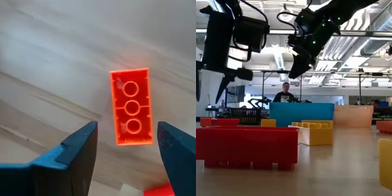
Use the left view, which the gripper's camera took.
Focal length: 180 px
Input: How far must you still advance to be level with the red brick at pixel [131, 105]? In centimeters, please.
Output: 5 centimeters
